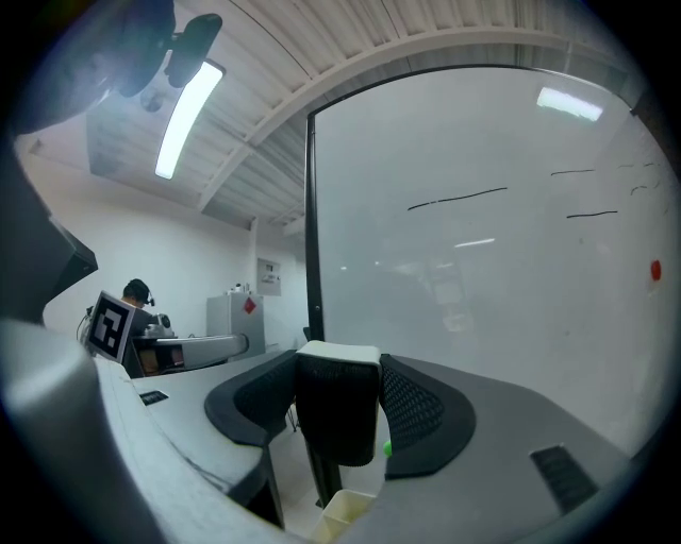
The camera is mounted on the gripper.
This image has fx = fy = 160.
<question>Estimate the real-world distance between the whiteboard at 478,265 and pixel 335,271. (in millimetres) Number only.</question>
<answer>169</answer>
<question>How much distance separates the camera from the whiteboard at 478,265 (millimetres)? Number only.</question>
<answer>141</answer>
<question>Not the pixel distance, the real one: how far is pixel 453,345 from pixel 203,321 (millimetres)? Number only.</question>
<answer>2934</answer>
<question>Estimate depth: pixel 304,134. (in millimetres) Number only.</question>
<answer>1505</answer>
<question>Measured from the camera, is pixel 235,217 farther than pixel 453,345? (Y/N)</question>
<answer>Y</answer>
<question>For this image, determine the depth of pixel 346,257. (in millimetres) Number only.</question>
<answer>209</answer>
